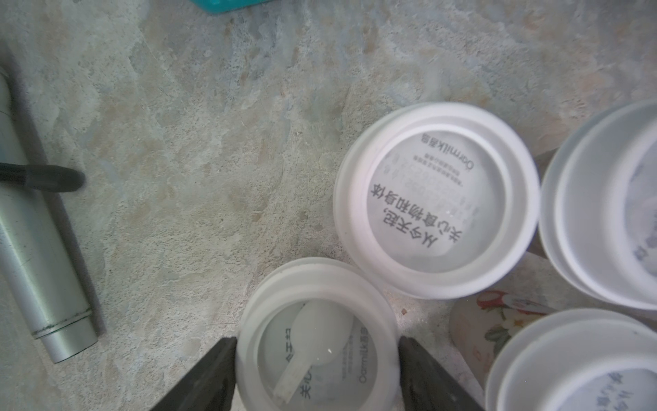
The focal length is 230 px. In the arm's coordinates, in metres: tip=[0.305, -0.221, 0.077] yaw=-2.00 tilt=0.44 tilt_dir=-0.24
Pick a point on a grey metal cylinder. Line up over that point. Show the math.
Grey metal cylinder: at (58, 331)
Spot straight below the gripper: (320, 344)
Error right in the image ≈ -0.186 m
Error up in the image ≈ -0.026 m (measured parallel to the ground, though from here the point appears above the landing spot)
Image right, in the arm's axes = (cos(yaw), sin(yaw)) = (cos(-2.00), sin(-2.00)) = (-0.416, -0.909)
Image up, in the arm's axes = (-sin(yaw), cos(yaw)) = (0.909, -0.416)
Move = error right × image right + error up × image up = -0.186 × (-0.416, -0.909) + (-0.026) × (0.909, -0.416) = (0.054, 0.180) m
New position = tip + move = (0.305, -0.221) + (0.054, 0.180) = (0.359, -0.041) m
Distance to move = √(0.054² + 0.180²) = 0.188 m
Lined up before moving (within 0.02 m)? 0.188 ≥ 0.02, so no
